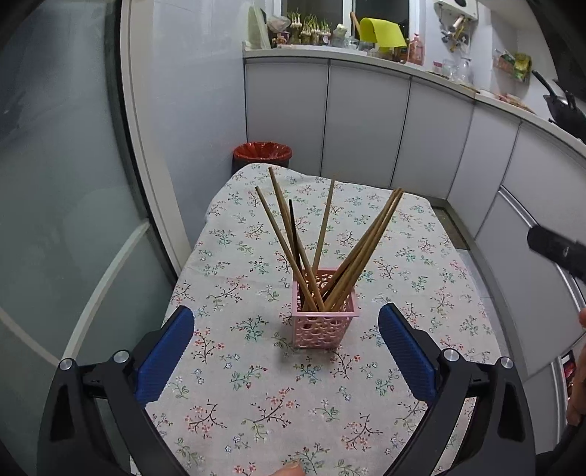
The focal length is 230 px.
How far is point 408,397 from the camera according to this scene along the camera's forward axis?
24.0 cm

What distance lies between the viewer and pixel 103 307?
0.700 ft

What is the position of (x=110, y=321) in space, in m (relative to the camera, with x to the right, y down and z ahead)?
(-0.250, 0.113, 0.227)

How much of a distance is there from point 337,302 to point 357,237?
0.260 meters

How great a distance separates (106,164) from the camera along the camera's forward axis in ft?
0.714

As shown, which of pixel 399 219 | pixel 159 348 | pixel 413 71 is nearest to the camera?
pixel 159 348

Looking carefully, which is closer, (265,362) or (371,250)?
(371,250)

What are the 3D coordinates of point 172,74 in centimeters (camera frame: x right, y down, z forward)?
(-31.0, -42.9, 42.6)

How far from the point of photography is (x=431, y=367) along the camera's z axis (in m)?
0.062

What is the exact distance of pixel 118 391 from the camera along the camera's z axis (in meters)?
0.043

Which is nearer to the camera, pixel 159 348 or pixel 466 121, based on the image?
pixel 159 348

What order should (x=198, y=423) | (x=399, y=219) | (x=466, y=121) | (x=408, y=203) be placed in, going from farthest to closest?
(x=466, y=121)
(x=408, y=203)
(x=399, y=219)
(x=198, y=423)

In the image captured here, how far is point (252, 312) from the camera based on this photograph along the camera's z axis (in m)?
0.356

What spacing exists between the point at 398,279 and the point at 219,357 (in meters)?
0.353

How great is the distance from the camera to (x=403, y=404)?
233 mm

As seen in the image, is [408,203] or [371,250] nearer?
[371,250]

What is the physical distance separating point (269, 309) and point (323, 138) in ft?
3.203

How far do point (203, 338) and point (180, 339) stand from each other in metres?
0.257

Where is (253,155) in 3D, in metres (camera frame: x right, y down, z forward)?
(-0.185, -0.398, 1.047)

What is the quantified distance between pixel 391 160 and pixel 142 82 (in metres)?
1.174

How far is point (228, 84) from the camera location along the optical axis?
773mm

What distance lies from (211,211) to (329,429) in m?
0.482

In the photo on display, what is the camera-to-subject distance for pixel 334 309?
11.07 inches
